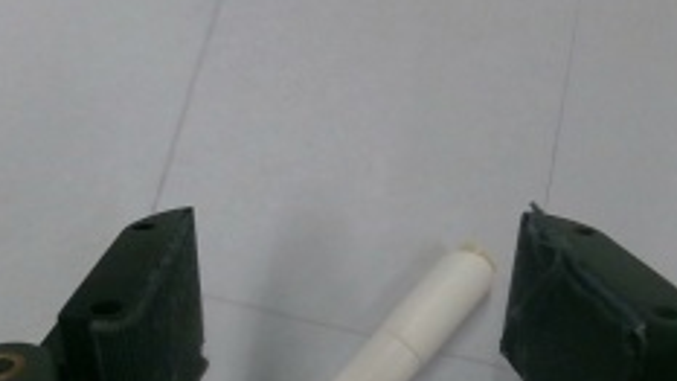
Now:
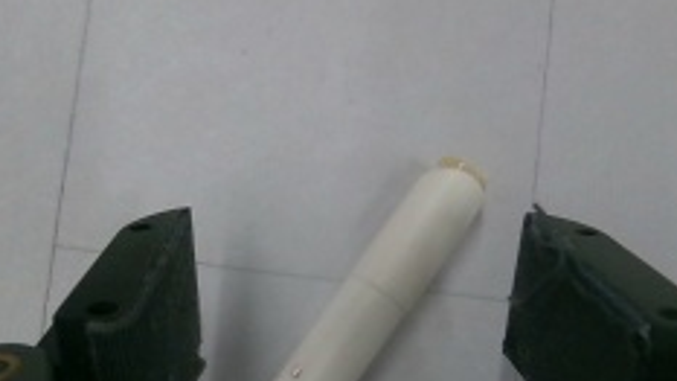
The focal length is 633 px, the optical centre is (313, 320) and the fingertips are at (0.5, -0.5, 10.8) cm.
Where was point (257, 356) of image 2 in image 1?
out of view
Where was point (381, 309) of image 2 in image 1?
[403, 357]
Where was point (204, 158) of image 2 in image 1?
[266, 223]
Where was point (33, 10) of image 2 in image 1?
[143, 92]
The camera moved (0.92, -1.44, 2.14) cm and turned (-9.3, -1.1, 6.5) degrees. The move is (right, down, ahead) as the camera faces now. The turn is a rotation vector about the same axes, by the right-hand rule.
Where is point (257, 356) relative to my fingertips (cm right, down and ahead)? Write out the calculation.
Match in image 1: out of view, so can't triangulate
Depth: about 12.4 cm
Right of the camera = (x - centre x) * depth / focal length = (257 - 313) * 12.4 / 633 = -1.1 cm
Down from the camera = (y - centre y) * depth / focal length = (356 - 320) * 12.4 / 633 = 0.7 cm
Offset = (right, down, depth) - fingertips = (-1.1, 0.7, 12.4) - (0.5, -0.5, 10.8) = (-1.6, 1.2, 1.6) cm
Between the fingers? maybe
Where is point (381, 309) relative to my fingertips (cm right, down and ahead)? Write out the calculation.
Match in image 1: (403, 357)
Lens distortion: small
Corrected for the turn = (403, 357) rotated by (9.3, 1.1, -6.5) degrees = (414, 243)
Shift in y = 243 - 309 = -66 px
Pixels from centre = 243 - 320 = -77 px
Depth = (focal length * move down - pixels from centre * move ahead) / shift = (633 * (-1.44) - (-77) * 2.14) / (-66) = (-911.52 - (-164.78)) / (-66) = -746.74 / (-66) = 11.3 cm
Right of the camera = (x - centre x) * depth / focal length = (381 - 313) * 11.3 / 633 = 1.2 cm
Down from the camera = (y - centre y) * depth / focal length = (309 - 320) * 11.3 / 633 = -0.2 cm
Offset = (right, down, depth) - fingertips = (1.2, -0.2, 11.3) - (0.5, -0.5, 10.8) = (0.7, 0.3, 0.5) cm
Between the fingers? yes
